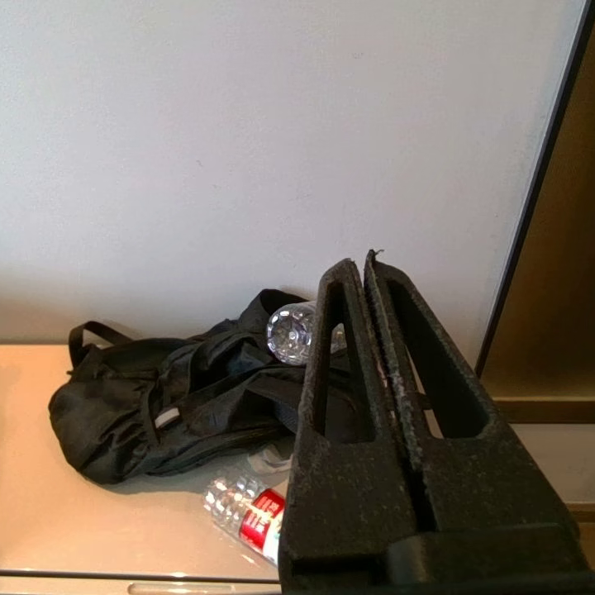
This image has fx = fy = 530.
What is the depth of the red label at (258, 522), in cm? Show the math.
Physical size ~ 6.7 cm
Edge pixels: (248, 544), (273, 491)
Apparent size = sqrt((273 - 248)**2 + (544 - 491)**2) = 59 px
Depth = focal length * physical size / apparent size = 530 * 6.7 / 59 = 60.2 cm
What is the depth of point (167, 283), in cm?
81.4
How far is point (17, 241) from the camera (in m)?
0.764
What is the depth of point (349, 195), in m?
0.696
